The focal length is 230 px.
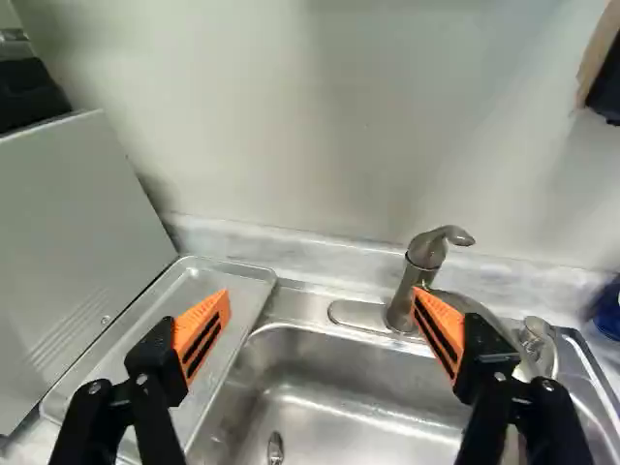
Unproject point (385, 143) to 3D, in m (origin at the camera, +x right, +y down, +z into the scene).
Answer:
(0.091, -0.136, 0.312)

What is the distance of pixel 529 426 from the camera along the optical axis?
0.098 metres

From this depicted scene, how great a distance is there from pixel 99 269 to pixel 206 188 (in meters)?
0.207

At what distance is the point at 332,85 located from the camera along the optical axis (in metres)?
0.283

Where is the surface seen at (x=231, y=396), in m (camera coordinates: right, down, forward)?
(-0.126, 0.220, 0.324)

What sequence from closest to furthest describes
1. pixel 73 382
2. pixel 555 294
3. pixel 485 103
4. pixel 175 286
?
1. pixel 485 103
2. pixel 73 382
3. pixel 555 294
4. pixel 175 286

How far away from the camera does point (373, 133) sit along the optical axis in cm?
30.7

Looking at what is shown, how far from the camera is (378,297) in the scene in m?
0.427

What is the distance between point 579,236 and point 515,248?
0.076 meters

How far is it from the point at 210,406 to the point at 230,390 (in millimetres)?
35

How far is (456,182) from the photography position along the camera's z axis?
0.322 m

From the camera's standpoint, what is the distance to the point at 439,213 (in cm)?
35.8

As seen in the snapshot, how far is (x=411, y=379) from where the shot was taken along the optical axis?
1.206ft

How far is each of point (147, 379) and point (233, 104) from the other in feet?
1.128

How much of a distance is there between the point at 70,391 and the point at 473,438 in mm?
494

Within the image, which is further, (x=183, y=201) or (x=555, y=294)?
(x=183, y=201)

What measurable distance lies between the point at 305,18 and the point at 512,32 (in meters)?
0.212

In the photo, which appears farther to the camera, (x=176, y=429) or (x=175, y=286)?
(x=175, y=286)

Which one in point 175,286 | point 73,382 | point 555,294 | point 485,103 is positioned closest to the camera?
point 485,103

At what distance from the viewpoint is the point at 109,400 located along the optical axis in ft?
0.316

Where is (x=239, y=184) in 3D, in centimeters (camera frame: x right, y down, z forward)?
(-14.1, -10.4, 40.6)

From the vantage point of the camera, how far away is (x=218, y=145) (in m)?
0.368

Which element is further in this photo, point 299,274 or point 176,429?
point 299,274
